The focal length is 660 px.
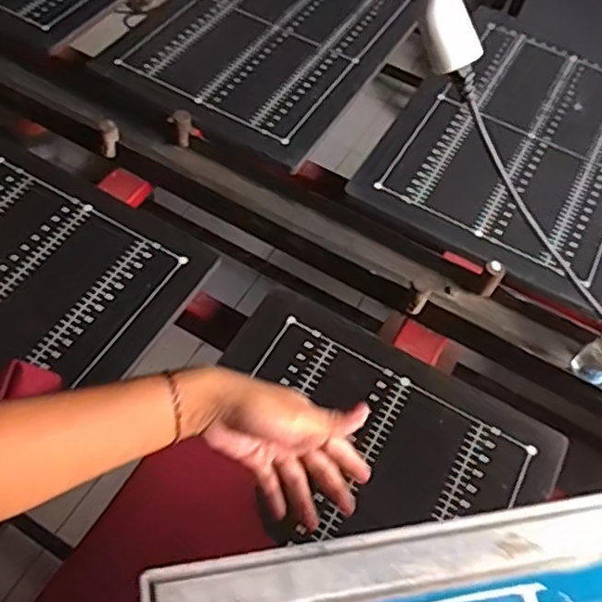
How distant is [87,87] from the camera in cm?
109.9

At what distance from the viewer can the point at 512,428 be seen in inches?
31.71

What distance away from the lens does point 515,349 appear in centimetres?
89.0

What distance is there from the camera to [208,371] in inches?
19.30

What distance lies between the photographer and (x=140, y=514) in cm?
72.1

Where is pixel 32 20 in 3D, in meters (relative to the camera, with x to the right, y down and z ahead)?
(-0.494, -0.512, 1.169)

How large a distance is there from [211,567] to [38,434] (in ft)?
0.486

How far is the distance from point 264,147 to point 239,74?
192 mm

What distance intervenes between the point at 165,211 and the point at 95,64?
0.979 m

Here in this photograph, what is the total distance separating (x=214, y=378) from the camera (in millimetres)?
489

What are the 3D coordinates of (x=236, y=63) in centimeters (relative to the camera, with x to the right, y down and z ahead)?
(-11.6, -41.3, 114.0)

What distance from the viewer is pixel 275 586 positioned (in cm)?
43.8

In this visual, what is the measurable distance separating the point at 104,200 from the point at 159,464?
406mm

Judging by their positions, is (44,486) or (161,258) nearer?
(44,486)

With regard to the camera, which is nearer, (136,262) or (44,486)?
(44,486)

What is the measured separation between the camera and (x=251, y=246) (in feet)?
6.564

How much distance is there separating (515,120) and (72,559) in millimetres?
968

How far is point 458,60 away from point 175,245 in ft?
1.524

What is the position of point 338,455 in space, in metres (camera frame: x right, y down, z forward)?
(0.029, 0.130, 0.554)

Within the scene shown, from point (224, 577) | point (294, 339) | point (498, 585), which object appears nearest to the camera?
point (224, 577)

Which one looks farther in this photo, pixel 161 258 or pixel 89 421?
pixel 161 258

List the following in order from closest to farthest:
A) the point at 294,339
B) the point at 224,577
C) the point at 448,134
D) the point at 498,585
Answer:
the point at 224,577 < the point at 498,585 < the point at 294,339 < the point at 448,134

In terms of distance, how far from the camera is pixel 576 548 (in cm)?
50.8
